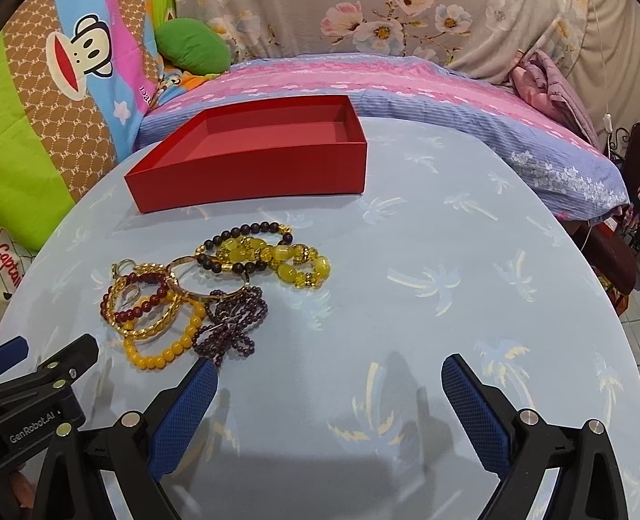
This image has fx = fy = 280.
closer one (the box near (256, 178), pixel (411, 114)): box near (256, 178)
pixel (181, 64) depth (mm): 703
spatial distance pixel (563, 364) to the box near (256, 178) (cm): 28.3
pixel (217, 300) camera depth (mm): 167
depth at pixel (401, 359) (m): 0.140
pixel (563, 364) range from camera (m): 0.121
